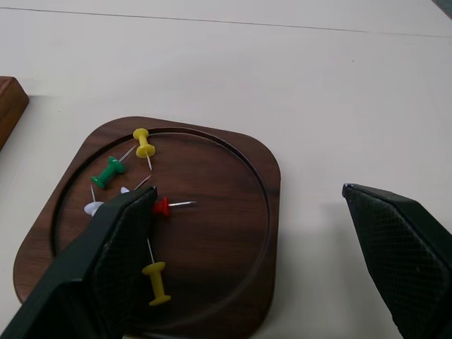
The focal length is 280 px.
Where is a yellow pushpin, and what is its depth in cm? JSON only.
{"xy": [152, 270], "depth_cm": 9.6}
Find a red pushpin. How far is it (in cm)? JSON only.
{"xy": [160, 207], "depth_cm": 11.3}
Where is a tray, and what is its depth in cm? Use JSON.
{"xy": [215, 244], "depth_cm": 10.6}
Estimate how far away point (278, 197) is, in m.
0.119
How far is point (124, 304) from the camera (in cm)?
6.9
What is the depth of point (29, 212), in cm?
11.5
